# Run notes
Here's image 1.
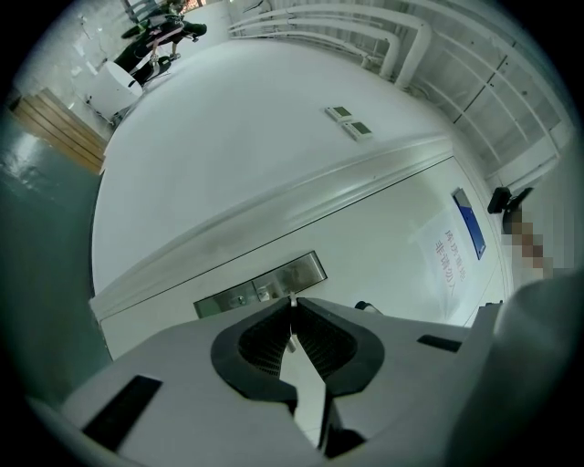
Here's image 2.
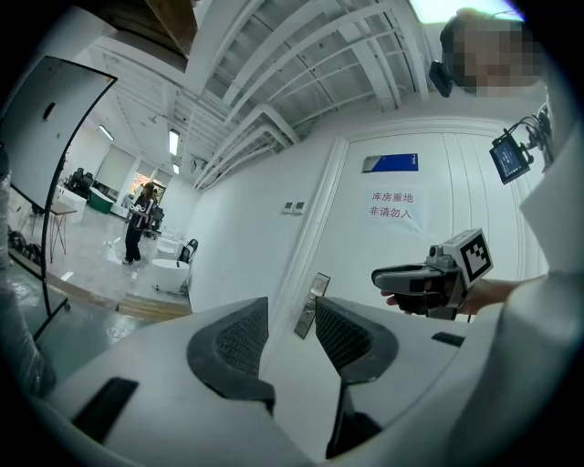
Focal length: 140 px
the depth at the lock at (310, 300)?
623mm

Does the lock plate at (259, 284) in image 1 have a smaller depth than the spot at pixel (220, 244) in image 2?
Yes

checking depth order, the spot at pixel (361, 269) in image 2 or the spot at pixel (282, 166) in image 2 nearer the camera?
The spot at pixel (361, 269) in image 2

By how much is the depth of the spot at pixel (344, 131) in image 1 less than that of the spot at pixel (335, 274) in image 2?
213mm

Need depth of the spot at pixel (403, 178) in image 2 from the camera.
515mm

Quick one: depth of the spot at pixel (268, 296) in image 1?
279mm

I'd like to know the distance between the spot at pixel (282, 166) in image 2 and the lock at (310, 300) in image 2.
1204mm

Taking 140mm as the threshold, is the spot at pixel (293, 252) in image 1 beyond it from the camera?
Yes

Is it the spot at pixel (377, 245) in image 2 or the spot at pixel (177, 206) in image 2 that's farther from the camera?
The spot at pixel (177, 206) in image 2

